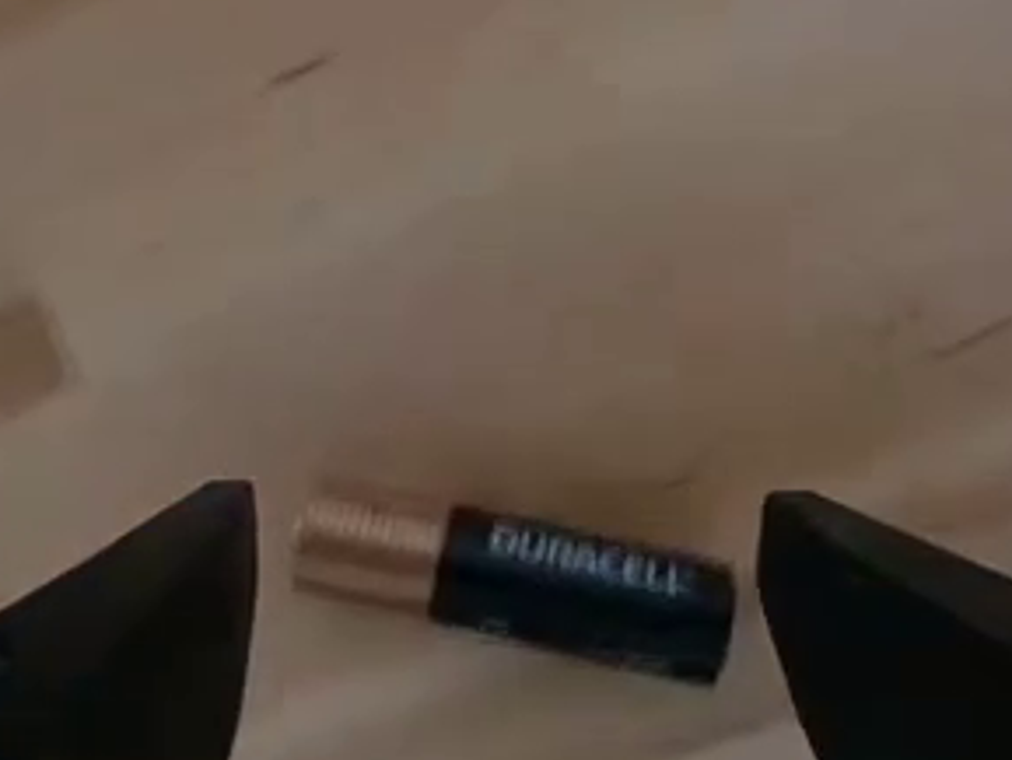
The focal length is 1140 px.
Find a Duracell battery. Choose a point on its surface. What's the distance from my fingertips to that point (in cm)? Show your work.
Where the fingertips would meet: pixel (508, 532), depth ≈ 11.0 cm
Duracell battery: pixel (625, 604), depth ≈ 12.6 cm
Ahead = object depth − fingertip depth = 12.6 − 11.0 = 1.6 cm
Right of the fingertips ≈ 1.4 cm
Down from the fingertips ≈ 1.1 cm
Straight-line distance = √(ahead² + right² + down²) = √(1.6² + 1.4² + 1.1²) = 2.4 cm
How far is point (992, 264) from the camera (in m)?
0.126
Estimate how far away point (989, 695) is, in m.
0.072
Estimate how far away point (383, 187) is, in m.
0.135
